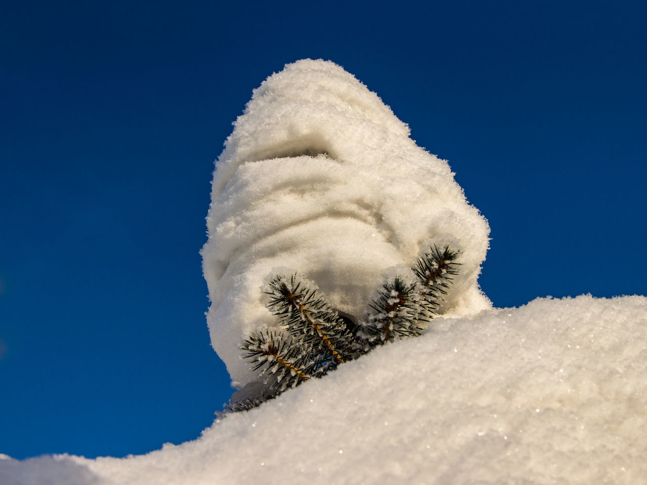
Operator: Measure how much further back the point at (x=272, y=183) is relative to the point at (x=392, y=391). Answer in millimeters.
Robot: 233 mm
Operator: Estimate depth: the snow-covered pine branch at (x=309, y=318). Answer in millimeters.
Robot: 481 mm
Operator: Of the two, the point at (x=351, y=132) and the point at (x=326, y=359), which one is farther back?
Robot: The point at (x=351, y=132)
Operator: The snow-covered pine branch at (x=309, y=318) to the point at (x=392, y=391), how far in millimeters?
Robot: 138 mm
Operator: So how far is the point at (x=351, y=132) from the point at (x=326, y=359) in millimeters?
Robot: 304 mm
